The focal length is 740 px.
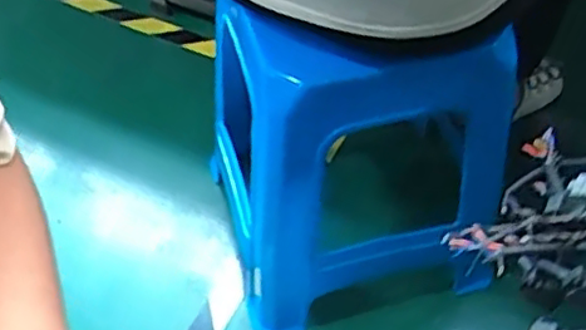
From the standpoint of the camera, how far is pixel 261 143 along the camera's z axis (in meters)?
0.960

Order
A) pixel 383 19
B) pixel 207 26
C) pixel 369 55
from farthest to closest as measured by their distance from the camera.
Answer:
1. pixel 207 26
2. pixel 369 55
3. pixel 383 19

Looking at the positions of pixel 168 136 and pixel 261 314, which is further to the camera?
pixel 168 136

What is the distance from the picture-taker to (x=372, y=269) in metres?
1.084

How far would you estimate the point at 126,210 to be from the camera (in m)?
1.372

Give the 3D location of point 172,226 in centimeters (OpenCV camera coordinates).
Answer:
(-21.5, 11.0, 132.3)

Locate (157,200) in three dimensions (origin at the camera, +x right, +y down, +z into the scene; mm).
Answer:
(-250, 65, 1369)

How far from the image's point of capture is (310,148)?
90.0cm

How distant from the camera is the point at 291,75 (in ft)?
2.800

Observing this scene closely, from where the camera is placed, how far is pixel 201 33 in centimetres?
155.6

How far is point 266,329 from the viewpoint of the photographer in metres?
1.152

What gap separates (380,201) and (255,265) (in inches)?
13.13

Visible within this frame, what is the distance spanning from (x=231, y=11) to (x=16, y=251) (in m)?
0.659

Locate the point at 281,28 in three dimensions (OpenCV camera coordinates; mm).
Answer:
(-13, -156, 854)

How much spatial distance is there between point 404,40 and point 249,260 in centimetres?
52.8

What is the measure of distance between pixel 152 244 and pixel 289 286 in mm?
328

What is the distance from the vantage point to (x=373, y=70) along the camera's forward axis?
835 mm

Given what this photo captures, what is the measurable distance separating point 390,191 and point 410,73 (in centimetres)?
58.5

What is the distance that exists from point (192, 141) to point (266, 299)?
41.0 cm

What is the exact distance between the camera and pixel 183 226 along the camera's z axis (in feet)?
4.313

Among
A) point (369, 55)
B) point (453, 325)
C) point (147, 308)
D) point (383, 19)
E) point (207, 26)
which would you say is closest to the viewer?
point (383, 19)

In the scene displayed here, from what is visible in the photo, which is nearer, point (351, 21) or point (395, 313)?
point (351, 21)

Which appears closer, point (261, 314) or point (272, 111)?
point (272, 111)
